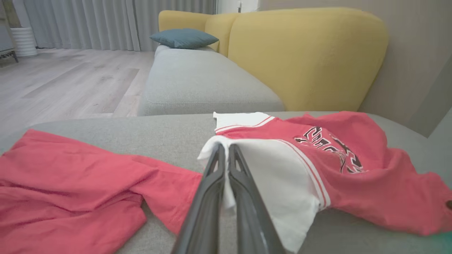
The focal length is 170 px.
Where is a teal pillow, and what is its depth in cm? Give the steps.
Pixel: (190, 39)
Edges: (150, 38), (217, 38)
Span in pixels = 217 - 150 = 67 px
True span ~ 63.7 cm
Distance = focal length * true span / span in pixels = 170 * 63.7 / 67 = 161.6 cm
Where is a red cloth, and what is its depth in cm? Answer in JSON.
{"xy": [74, 186], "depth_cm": 17.2}
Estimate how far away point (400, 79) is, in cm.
60.9
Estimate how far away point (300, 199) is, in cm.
13.1
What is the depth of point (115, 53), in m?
2.79
